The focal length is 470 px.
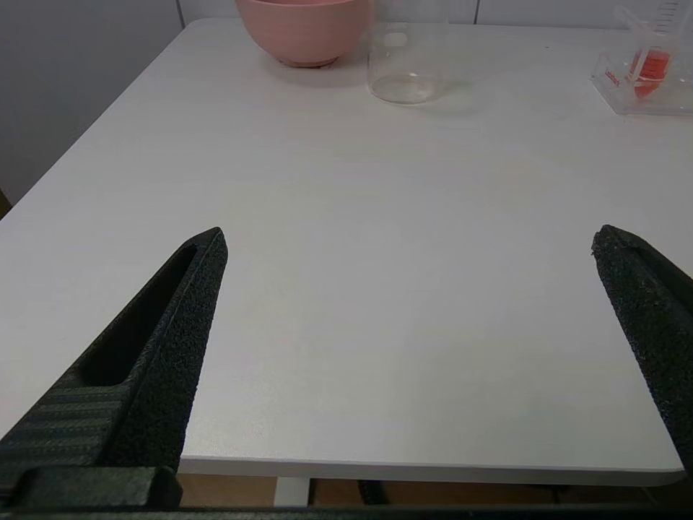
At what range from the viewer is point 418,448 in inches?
8.28

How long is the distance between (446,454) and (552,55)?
19.20 inches

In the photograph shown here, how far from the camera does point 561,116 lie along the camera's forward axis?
42.4 cm

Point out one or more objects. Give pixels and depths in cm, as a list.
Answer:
- red tube [652,61]: 44.4 cm

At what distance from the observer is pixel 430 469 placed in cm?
20.5

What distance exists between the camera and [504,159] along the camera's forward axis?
1.235 feet

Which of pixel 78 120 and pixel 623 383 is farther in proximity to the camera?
pixel 78 120

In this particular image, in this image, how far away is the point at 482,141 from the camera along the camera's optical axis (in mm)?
397

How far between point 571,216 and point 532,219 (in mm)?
29

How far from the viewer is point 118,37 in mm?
679

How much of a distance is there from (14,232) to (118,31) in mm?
467

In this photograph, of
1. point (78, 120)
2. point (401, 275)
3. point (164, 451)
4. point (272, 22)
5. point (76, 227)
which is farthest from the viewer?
point (78, 120)

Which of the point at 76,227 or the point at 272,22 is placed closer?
the point at 76,227

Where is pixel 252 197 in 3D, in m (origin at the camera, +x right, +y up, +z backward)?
(-0.069, 0.047, -0.352)

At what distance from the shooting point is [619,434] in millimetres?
210

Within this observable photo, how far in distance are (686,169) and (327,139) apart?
29.9 centimetres

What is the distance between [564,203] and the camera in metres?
0.333

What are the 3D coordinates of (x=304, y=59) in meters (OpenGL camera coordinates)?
(-0.044, 0.213, -0.495)
